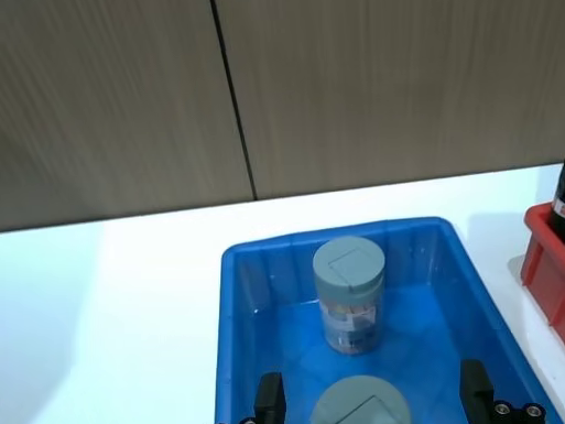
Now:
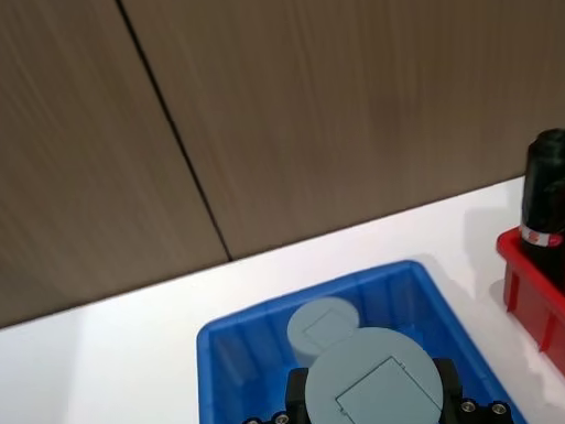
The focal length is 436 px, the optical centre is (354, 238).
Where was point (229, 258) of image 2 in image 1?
[255, 197]
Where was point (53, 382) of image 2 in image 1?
[73, 284]
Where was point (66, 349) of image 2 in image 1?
[88, 257]
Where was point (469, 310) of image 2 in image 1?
[485, 278]
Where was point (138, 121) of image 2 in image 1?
[189, 41]
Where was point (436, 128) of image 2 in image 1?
[479, 98]
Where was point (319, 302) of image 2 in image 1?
[347, 240]
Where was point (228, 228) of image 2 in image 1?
[259, 166]
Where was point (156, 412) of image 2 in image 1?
[170, 326]
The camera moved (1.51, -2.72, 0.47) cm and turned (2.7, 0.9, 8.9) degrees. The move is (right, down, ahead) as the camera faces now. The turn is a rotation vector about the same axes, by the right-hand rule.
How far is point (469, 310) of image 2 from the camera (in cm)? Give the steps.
In image 1: (485, 278)
Lens distortion: small
With the camera's turn undone = (485, 278) rotated by (-2.7, -0.9, -8.9) degrees = (484, 278)
Disparity in y = 278 - 310 = -32 px
Pixels from centre = 278 - 238 = 40 px
Depth = (focal length × move down - pixels from centre × move ahead) / disparity = (436 × (-2.72) - 40 × 0.47) / (-32) = (-1185.92 - 18.8) / (-32) = -1204.72 / (-32) = 37.6 cm
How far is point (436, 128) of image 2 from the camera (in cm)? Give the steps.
In image 1: (479, 98)
Lens distortion: small
With the camera's turn undone = (479, 98) rotated by (-2.7, -0.9, -8.9) degrees = (449, 104)
Disparity in y = 104 - 128 = -24 px
Pixels from centre = 104 - 238 = -134 px
Depth = (focal length × move down - pixels from centre × move ahead) / disparity = (436 × (-2.72) - (-134) × 0.47) / (-24) = (-1185.92 - (-62.98)) / (-24) = -1122.94 / (-24) = 46.8 cm
